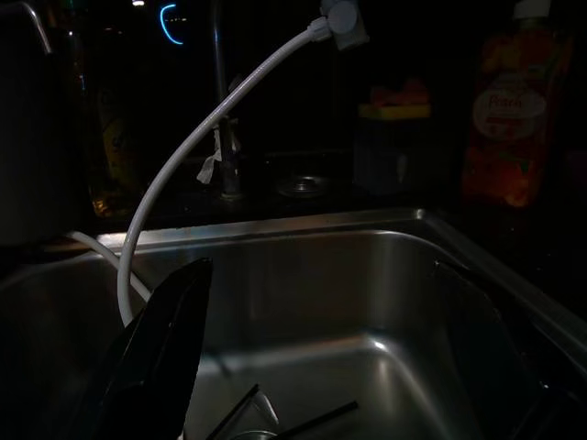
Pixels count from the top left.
Please report the distance between the lens and the point at x=59, y=340. In meters, please. -> 0.418 metres.
Say how far the point at x=85, y=107 is from the point at x=290, y=266. In meters, please. -> 0.296 metres.
Given the point at x=292, y=379 and the point at x=85, y=107, return the one farther from the camera. -> The point at x=292, y=379.
is the point at x=369, y=421 further away than 0.2 metres from cam -> Yes.
What's the depth of the point at x=290, y=266 in this frame? In meters, please. -> 0.464 metres.
